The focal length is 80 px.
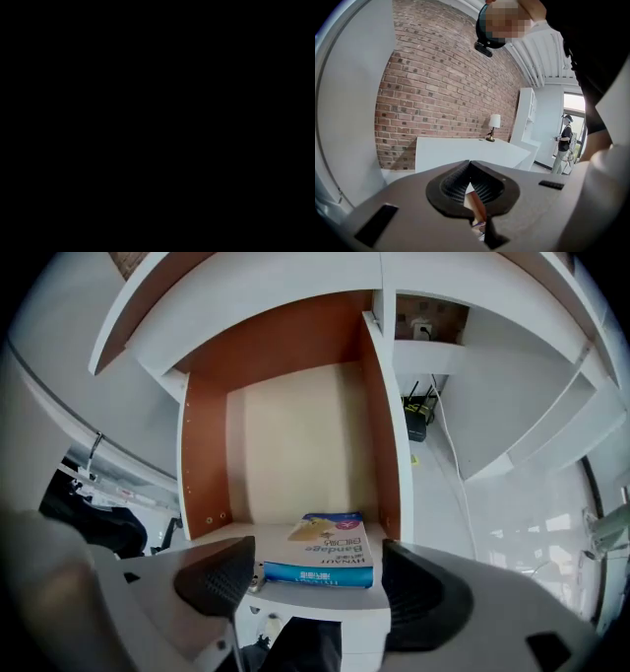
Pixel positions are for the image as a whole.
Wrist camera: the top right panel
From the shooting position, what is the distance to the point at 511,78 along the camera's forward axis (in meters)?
1.30

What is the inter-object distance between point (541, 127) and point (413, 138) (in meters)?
3.20

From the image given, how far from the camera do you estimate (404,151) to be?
559 millimetres

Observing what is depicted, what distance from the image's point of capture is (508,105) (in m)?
1.44

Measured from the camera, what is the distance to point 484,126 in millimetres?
1124

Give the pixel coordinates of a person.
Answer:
(564, 143)

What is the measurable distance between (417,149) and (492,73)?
1.26 m

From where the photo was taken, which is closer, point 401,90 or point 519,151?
point 401,90

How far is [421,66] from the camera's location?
0.49m

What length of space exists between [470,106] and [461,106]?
126 millimetres

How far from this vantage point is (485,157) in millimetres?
572

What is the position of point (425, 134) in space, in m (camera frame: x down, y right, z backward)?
(0.082, -0.446, -0.666)

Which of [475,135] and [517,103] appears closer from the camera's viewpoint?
[475,135]

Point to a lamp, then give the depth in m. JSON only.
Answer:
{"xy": [493, 123], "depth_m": 1.035}

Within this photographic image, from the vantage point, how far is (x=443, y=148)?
0.56 m

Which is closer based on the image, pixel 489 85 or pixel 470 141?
pixel 470 141

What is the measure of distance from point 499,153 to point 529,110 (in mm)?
1322

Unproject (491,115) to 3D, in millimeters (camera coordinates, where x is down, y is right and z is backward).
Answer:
(-162, 289, -1169)

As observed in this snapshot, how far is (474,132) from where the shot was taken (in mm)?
1036
